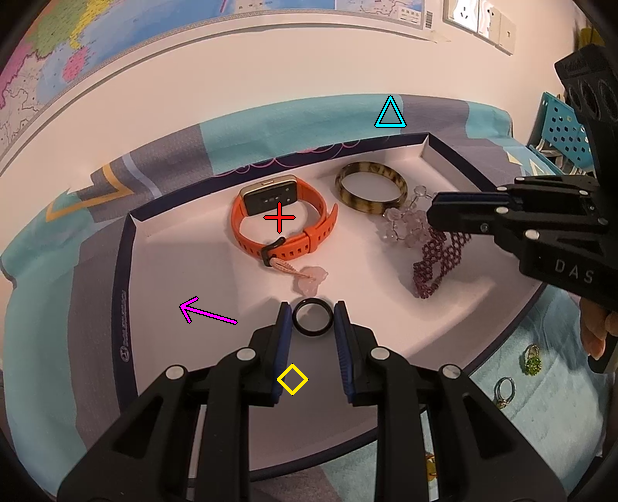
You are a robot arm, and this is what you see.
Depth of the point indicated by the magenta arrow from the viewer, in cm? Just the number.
13.2
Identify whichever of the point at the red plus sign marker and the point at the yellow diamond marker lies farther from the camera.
point at the red plus sign marker
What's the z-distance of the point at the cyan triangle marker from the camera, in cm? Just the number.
26.2
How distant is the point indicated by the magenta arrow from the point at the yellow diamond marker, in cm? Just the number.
8.3
